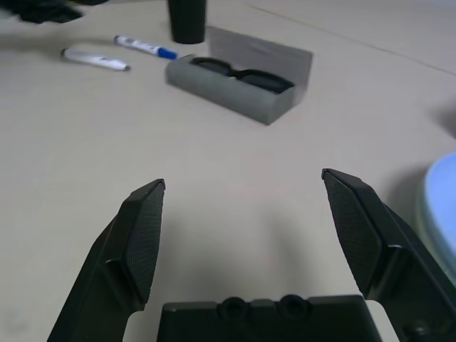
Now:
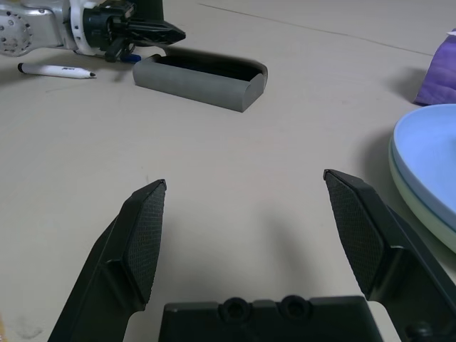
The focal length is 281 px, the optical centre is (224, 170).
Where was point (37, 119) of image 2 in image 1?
[68, 107]
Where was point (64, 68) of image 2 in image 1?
[103, 58]
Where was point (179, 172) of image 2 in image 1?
[193, 180]
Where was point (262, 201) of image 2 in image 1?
[271, 224]
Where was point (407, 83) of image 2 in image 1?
[454, 116]
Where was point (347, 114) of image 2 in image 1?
[379, 142]
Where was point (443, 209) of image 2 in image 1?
out of view
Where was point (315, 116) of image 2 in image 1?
[344, 140]
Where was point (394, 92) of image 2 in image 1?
[437, 124]
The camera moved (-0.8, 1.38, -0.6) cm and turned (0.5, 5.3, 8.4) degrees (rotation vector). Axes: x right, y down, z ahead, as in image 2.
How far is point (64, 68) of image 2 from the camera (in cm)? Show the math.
In image 1: (103, 58)
Lens distortion: small
With the camera's turn undone = (103, 58) rotated by (-0.5, -5.3, -8.4) degrees = (55, 77)
Shift in x = 55 - 64 = -9 px, too small to triangulate
Depth: about 34.9 cm
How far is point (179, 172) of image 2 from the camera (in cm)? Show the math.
In image 1: (193, 180)
Lens distortion: small
With the camera's turn undone = (193, 180) rotated by (-0.5, -5.3, -8.4) degrees = (168, 189)
Shift in y = 189 - 172 = 17 px
Pixels from centre = 189 - 170 = 19 px
Depth = (focal length * move down - pixels from centre * move ahead) / shift = (281 * 1.38 - 19 * (-0.6)) / 17 = (387.78 - (-11.4)) / 17 = 399.18 / 17 = 23.5 cm
